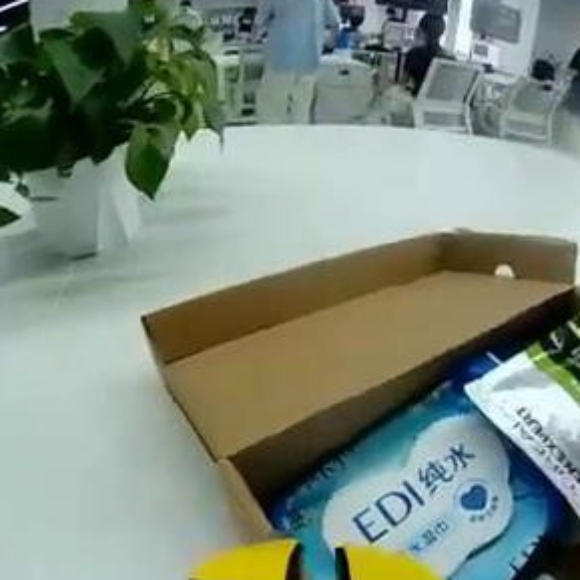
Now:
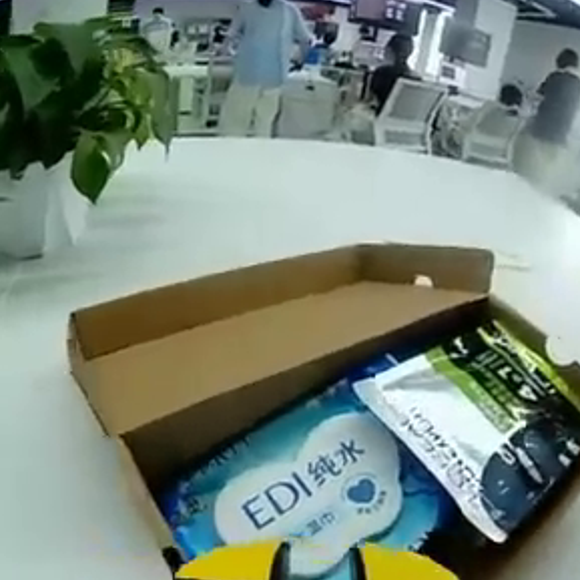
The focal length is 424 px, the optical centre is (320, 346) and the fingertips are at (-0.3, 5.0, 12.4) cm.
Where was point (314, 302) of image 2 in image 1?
[392, 294]
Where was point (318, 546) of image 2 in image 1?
[434, 558]
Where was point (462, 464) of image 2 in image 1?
[571, 465]
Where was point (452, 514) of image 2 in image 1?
[562, 517]
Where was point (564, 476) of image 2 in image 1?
out of view
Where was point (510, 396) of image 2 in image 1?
out of view
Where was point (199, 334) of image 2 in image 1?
[278, 333]
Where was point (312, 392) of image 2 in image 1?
[416, 396]
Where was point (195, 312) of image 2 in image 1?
[273, 310]
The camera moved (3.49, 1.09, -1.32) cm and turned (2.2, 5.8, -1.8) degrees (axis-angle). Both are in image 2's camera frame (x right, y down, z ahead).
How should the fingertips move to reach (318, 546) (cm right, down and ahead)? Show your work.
Same point in image 1: (434, 558)
Lens distortion: too large to triangulate
Depth ≈ 20.0 cm
Right of the camera ≈ -0.1 cm
Down from the camera ≈ 10.2 cm
Offset = (right, down, depth) - fingertips = (-0.1, 10.2, 20.0) - (-0.3, 5.0, 12.4) = (0.2, 5.2, 7.6) cm
Between the fingers? no
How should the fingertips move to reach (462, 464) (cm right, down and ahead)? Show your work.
Same point in image 1: (571, 465)
Lens distortion: too large to triangulate
Depth ≈ 21.5 cm
Right of the camera ≈ 7.7 cm
Down from the camera ≈ 6.3 cm
Offset = (right, down, depth) - fingertips = (7.7, 6.3, 21.5) - (-0.3, 5.0, 12.4) = (8.0, 1.3, 9.1) cm
Between the fingers? no
